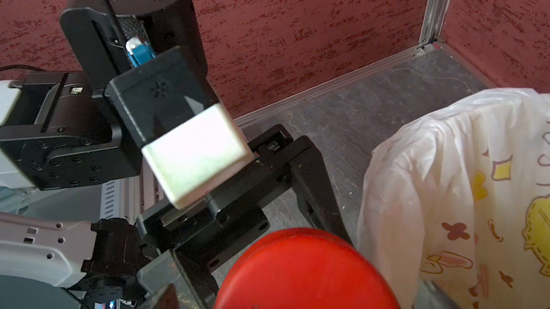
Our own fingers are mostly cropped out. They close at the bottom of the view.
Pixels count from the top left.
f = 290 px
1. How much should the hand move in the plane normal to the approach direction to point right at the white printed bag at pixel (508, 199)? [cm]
right by 18.3 centimetres / down by 6.5 centimetres
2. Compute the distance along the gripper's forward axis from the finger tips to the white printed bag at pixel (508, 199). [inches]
roughly 5.4 inches
